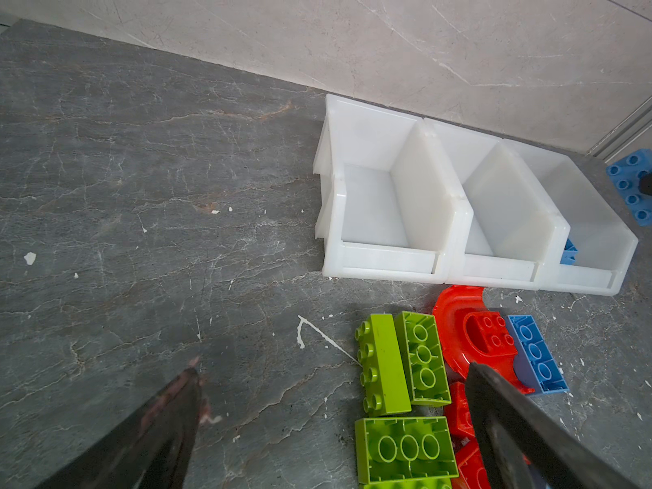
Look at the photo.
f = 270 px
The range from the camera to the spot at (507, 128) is 23.0 in.
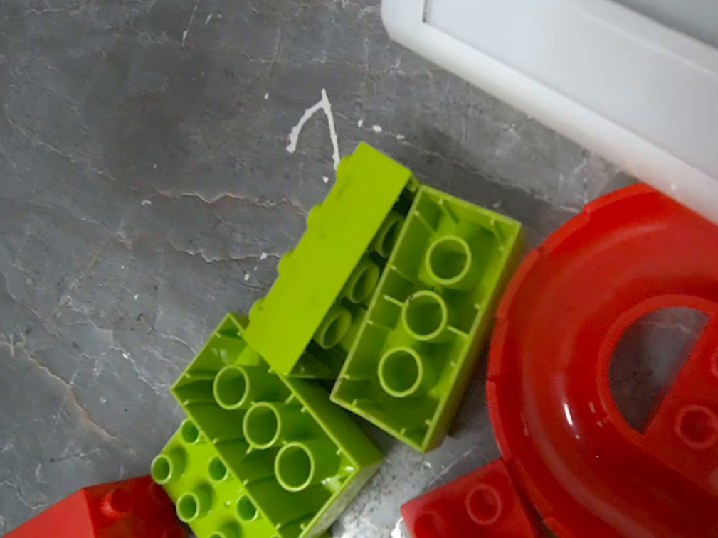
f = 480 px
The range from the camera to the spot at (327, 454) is 5.5 in.
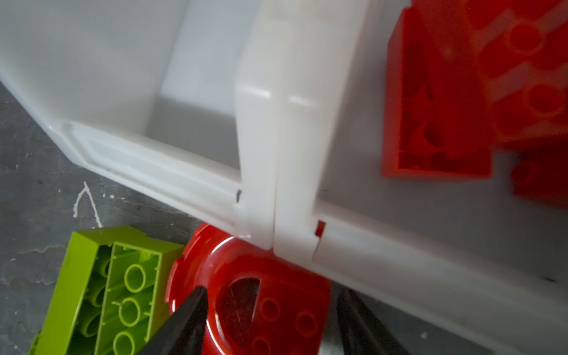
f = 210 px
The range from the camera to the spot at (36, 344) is 4.4 in.
